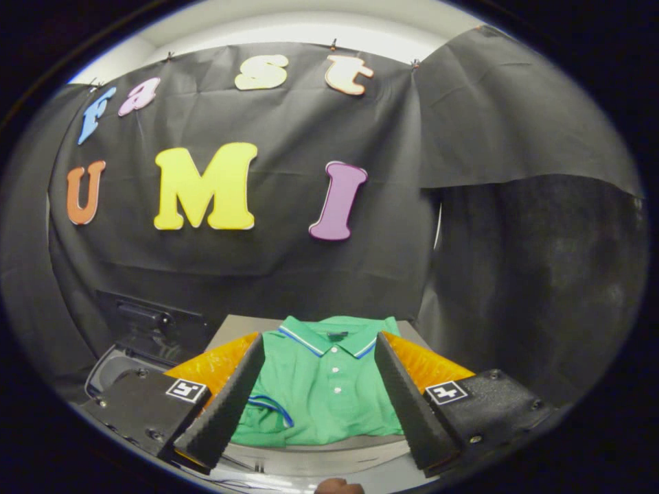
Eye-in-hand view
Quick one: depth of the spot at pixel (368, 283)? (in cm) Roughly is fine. 81
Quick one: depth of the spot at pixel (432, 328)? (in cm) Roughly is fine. 80
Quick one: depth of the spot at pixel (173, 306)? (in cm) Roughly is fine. 69
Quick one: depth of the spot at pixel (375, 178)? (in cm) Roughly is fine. 75
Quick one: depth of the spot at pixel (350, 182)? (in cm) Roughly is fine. 73
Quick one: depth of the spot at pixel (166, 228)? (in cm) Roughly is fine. 63
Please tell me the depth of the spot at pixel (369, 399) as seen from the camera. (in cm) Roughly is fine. 19
